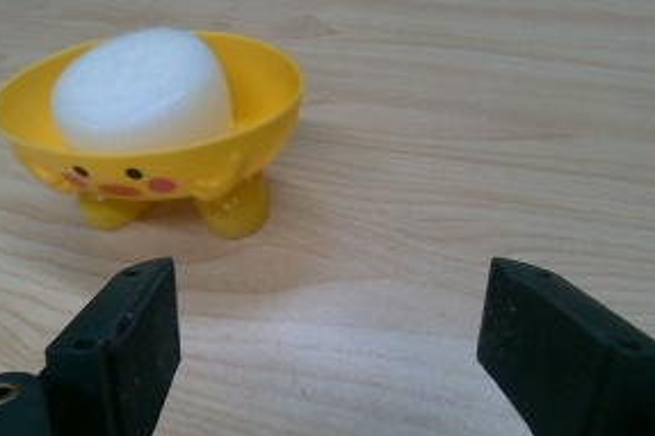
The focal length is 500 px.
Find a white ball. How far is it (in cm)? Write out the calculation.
Location: (140, 94)
Edge pixels: (51, 106), (222, 78)
Size in pixels = sqrt((222 - 51)^2 + (106 - 78)^2) = 173 px
Real size ≈ 6.3 cm
Distance from the camera = focal length * real size / size in pixels = 500 * 6.3 / 173 = 18.2 cm
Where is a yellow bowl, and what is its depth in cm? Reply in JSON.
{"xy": [211, 172], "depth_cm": 17.3}
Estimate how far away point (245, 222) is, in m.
0.205
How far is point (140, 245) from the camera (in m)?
0.217
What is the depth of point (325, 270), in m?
0.195
